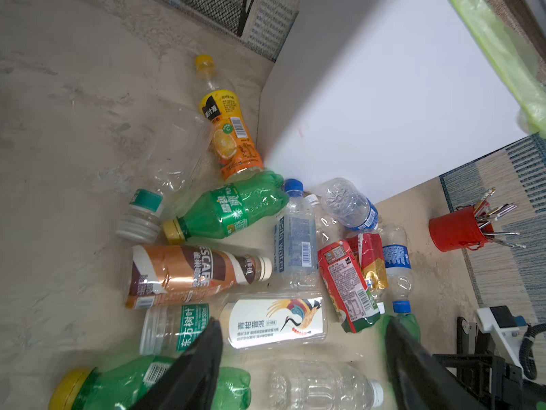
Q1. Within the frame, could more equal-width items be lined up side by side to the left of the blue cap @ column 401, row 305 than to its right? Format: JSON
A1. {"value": "yes"}

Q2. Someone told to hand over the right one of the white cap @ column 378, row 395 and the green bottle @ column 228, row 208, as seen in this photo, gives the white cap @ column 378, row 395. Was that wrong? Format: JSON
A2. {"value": "no"}

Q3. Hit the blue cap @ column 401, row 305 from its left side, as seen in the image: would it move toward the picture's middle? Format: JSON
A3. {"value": "no"}

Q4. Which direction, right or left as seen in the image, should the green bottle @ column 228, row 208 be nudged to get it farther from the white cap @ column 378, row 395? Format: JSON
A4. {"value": "left"}

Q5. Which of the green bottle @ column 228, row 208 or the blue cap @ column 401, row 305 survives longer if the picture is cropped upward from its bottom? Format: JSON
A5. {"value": "the green bottle"}

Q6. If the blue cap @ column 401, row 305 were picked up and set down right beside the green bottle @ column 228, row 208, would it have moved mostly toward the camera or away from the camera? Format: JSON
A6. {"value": "toward the camera"}

